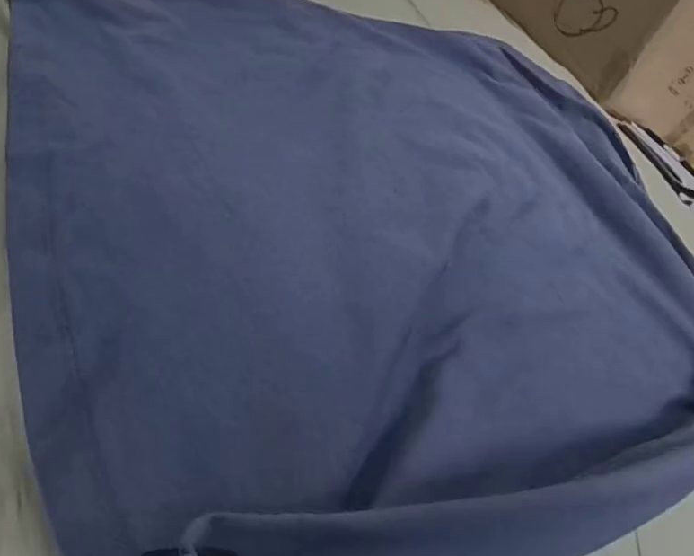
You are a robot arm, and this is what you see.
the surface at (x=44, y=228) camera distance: 0.18 meters
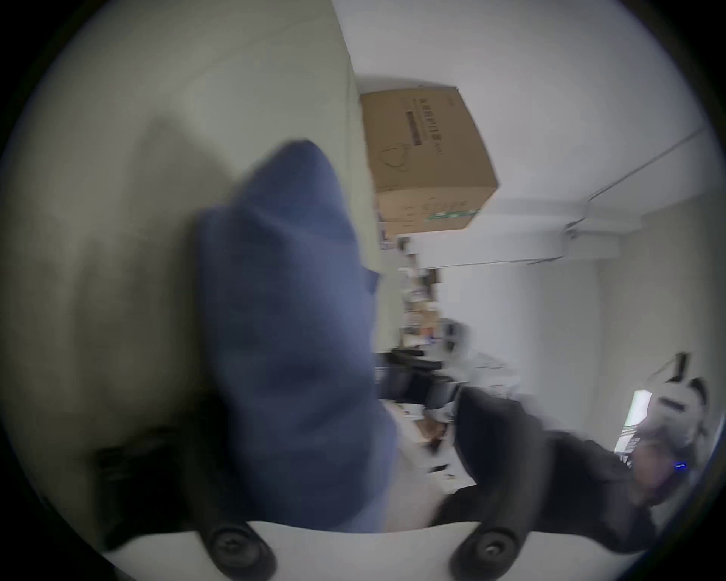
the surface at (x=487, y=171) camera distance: 0.64 meters
